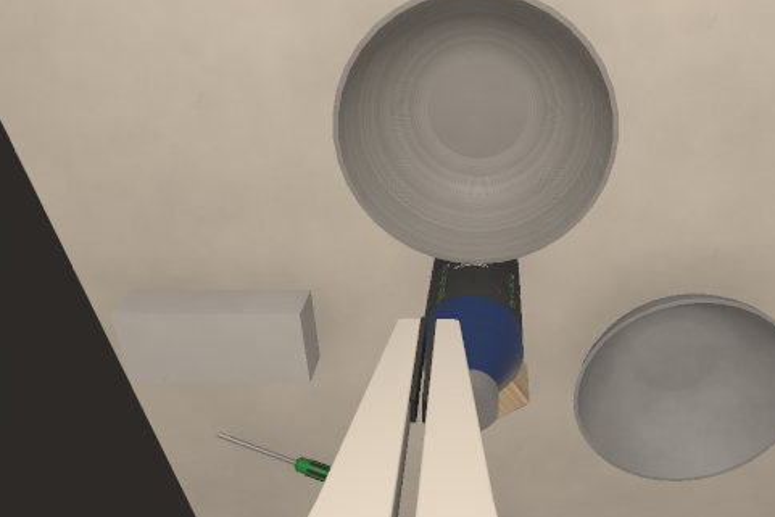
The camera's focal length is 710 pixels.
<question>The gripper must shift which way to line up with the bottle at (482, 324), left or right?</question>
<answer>Right.</answer>
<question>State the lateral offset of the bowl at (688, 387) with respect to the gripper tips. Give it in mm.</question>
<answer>164 millimetres to the right.</answer>
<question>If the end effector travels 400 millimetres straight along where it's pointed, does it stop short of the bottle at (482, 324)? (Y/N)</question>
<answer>N.</answer>
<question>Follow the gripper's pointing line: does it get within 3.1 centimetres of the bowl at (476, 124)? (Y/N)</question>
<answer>N.</answer>
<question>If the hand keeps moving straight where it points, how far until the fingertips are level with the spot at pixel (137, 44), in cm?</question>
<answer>30.0 centimetres.</answer>
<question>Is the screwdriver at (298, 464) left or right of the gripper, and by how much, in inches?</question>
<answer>5.3 inches to the left.</answer>
